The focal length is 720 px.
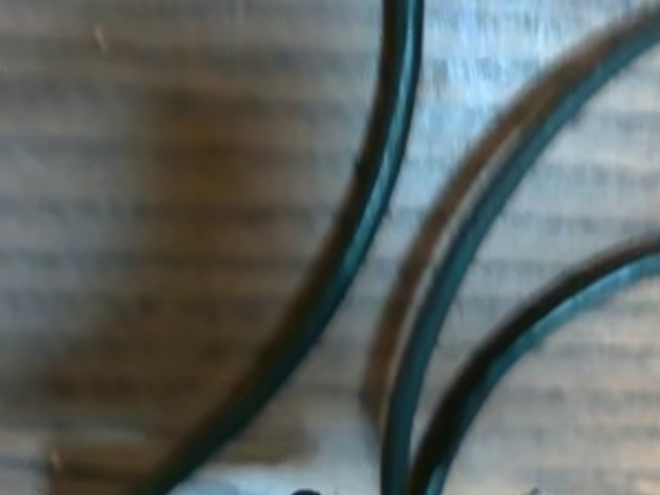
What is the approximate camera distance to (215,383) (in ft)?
0.35

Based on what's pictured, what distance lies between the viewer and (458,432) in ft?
0.36

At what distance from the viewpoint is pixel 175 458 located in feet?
0.35

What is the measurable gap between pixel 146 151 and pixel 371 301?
38 mm

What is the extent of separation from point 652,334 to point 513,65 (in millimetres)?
48

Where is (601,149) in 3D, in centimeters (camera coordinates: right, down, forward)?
(4.1, -1.5, 10.5)

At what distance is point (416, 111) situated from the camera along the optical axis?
103 mm

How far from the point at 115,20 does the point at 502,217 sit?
0.195 ft

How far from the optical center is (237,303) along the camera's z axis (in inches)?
4.16

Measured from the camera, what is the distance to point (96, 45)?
0.10 metres

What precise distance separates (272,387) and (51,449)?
1.26 inches

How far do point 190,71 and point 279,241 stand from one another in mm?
26

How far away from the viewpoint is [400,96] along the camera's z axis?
102 millimetres

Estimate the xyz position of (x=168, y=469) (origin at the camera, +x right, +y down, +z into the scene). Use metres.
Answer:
(-0.023, 0.033, 0.108)

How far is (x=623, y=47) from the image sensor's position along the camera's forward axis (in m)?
0.10

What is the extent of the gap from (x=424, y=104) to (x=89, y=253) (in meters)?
0.05

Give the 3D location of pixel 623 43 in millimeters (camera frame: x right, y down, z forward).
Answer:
(44, -30, 103)

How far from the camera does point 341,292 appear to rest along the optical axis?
0.11m
